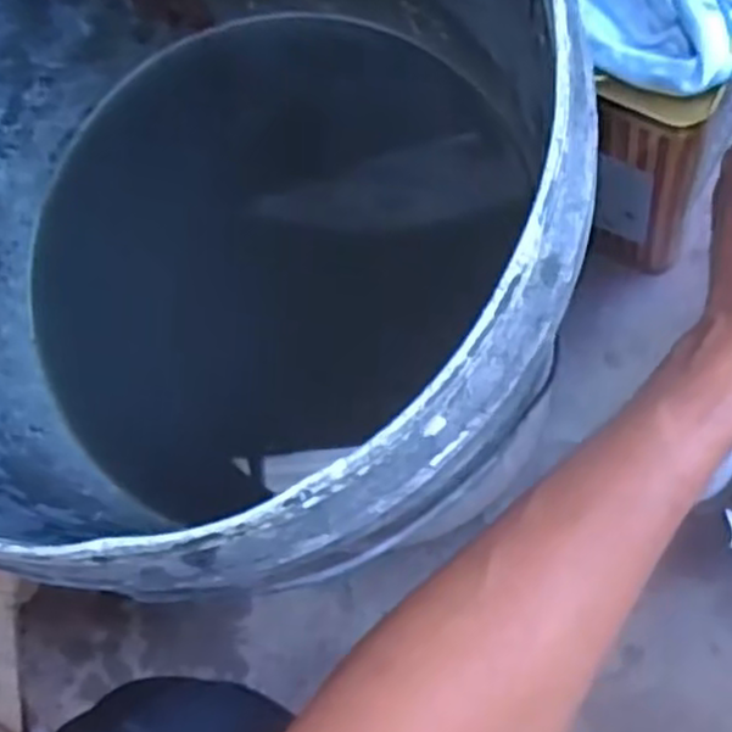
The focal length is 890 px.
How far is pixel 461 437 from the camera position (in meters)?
0.293

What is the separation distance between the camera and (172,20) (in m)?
0.502

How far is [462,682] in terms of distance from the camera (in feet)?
0.965

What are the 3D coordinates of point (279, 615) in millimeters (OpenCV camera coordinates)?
(-61, 185, 648)

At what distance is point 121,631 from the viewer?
66.8 cm

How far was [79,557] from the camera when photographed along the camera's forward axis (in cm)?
27.9

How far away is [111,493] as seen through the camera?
0.467 meters

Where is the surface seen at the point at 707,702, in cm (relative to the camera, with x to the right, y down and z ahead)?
(23.7, 23.4, 57.4)

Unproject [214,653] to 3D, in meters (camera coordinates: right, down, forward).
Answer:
(-0.109, 0.215, 0.659)

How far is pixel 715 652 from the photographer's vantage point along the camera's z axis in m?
0.575

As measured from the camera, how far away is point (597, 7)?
16.06 inches

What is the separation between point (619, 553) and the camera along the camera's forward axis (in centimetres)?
31.1
